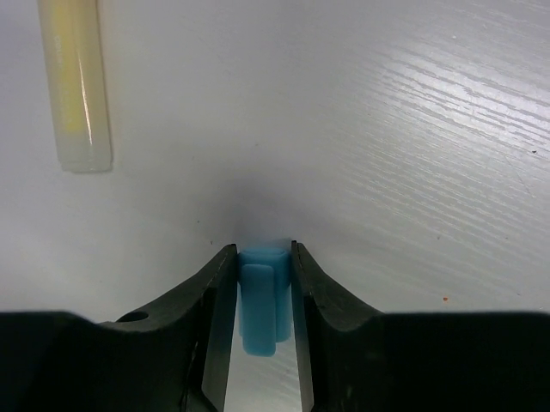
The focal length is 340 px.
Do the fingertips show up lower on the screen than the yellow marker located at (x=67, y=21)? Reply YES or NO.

YES

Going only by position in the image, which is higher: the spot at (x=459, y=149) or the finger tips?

the spot at (x=459, y=149)

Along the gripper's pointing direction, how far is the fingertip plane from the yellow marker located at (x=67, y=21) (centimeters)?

6.9 cm

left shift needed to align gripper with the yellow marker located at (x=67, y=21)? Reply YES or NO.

YES

